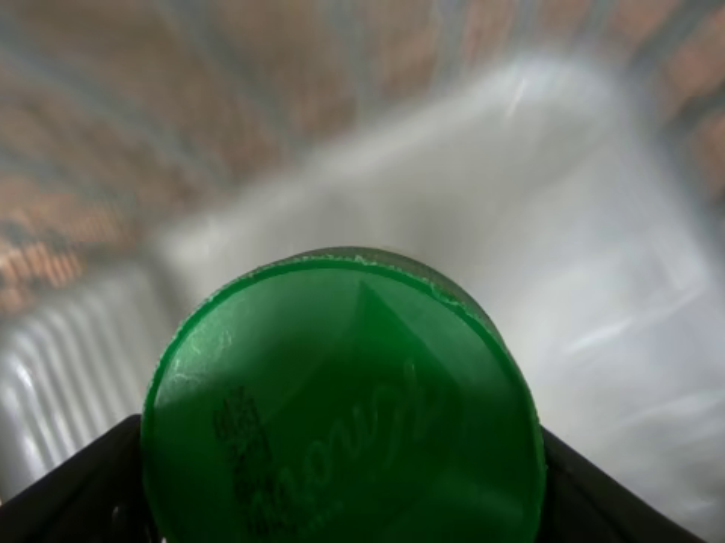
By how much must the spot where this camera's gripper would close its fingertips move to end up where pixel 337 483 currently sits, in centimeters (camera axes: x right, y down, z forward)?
(0.3, 0.0, -1.6)

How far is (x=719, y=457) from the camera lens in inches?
8.21

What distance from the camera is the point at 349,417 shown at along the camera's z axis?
7.9 cm

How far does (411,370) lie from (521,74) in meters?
0.185

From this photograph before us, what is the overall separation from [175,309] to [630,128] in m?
0.224

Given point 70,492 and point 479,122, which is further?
point 479,122

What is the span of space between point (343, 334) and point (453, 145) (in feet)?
0.547

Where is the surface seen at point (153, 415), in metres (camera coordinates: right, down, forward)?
(-0.035, 0.024, 0.081)

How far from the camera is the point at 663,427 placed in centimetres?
21.3

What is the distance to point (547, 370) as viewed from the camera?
22.0cm

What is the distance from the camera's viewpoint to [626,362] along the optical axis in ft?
0.708

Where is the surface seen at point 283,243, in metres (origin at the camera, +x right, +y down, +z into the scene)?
(-0.039, -0.014, 0.238)

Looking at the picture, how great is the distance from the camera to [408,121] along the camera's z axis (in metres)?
0.228

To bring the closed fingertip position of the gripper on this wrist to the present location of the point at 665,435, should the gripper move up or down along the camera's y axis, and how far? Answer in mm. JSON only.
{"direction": "down", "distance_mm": 35}

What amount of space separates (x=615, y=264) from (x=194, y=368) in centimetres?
19.3

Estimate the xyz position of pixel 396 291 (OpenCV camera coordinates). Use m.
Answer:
(0.005, 0.003, 0.079)

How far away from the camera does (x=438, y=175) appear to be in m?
0.227

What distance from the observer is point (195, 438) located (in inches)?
3.15

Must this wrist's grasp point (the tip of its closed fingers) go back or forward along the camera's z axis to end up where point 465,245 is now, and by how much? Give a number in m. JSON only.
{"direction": "forward", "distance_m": 0.131}

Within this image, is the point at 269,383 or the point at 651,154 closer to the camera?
the point at 269,383

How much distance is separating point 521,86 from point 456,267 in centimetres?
8.5

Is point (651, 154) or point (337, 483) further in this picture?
point (651, 154)

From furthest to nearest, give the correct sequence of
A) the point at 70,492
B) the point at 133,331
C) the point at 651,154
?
1. the point at 133,331
2. the point at 651,154
3. the point at 70,492

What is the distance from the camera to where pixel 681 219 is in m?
0.212

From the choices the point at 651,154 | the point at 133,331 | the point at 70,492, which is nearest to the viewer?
the point at 70,492

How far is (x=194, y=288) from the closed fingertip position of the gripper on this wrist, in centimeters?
16.9

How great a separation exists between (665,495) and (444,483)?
0.609ft
